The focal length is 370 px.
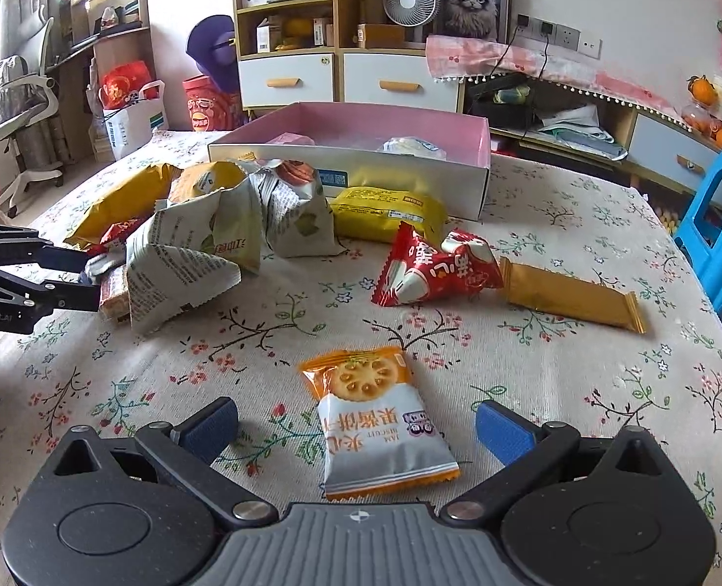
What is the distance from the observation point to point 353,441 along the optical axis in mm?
126

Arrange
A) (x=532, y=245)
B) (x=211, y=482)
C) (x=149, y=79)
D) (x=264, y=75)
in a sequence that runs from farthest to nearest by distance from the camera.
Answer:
(x=149, y=79) → (x=264, y=75) → (x=532, y=245) → (x=211, y=482)

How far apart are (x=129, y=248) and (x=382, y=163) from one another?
0.19 metres

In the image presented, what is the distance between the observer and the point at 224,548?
4.2 cm

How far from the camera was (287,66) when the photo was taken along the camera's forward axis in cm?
104.6

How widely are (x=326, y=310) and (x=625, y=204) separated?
0.39 meters

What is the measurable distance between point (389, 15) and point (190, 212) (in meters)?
1.18

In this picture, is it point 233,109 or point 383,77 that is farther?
point 233,109

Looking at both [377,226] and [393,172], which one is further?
[393,172]

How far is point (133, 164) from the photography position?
0.46 m

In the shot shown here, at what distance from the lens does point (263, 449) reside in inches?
5.35

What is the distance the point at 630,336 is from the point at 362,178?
0.753 feet

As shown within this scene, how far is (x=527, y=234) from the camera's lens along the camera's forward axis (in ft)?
0.89

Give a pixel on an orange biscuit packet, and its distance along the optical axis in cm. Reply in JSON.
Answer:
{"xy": [374, 421], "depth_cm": 13.3}

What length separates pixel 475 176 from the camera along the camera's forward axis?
10.13 inches

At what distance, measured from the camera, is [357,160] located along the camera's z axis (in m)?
0.28

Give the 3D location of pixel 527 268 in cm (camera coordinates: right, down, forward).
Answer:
(10.5, -1.7, 21.4)

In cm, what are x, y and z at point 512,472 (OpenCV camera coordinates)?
(3.2, 3.7, 6.5)
